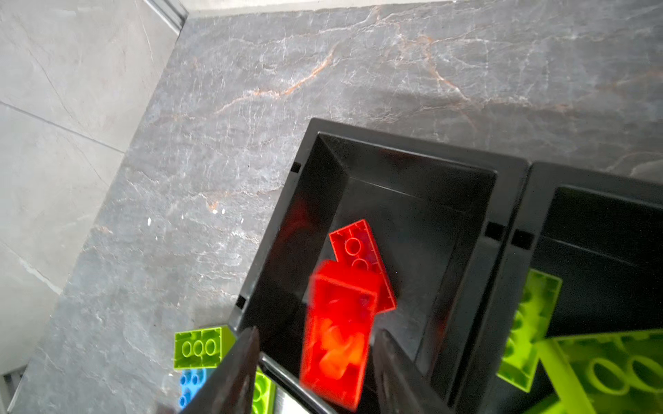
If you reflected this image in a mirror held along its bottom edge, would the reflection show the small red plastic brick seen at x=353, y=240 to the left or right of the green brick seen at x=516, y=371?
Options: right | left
left
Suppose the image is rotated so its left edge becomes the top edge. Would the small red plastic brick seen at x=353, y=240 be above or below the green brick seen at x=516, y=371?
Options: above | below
above
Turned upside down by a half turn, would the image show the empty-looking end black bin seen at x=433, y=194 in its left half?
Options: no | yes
yes
